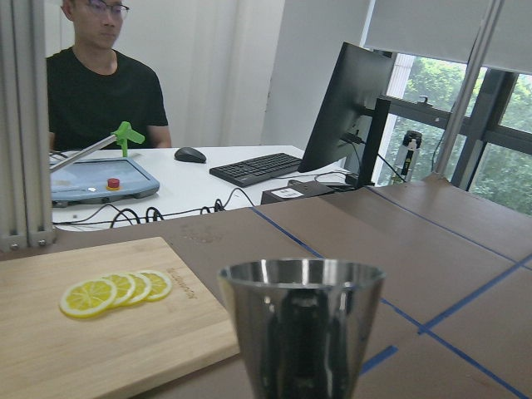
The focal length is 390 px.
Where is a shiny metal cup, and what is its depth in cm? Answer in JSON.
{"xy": [302, 313], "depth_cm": 9.6}
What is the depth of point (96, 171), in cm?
100.8
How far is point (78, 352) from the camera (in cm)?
36.4
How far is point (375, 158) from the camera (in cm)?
114.4
